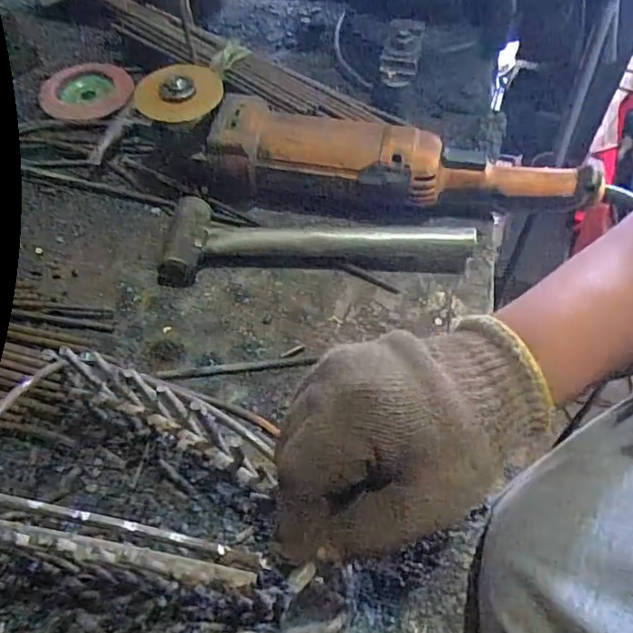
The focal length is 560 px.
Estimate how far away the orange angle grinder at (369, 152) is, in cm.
45.7
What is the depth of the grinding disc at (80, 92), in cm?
58.1
